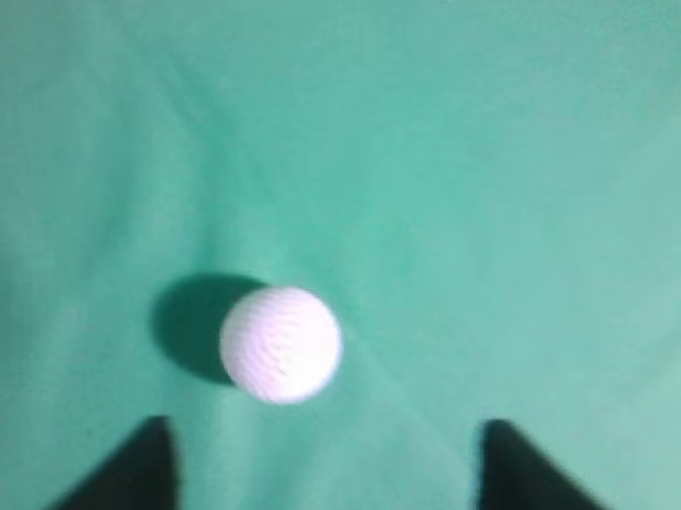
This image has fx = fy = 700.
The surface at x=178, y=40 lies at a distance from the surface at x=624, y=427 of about 21.0 cm.
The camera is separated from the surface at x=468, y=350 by 25.2 cm.
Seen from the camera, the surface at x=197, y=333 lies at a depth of 24.1 cm.
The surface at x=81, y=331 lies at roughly 23.7 cm from the camera.
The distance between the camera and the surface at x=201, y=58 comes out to 24.5 cm.
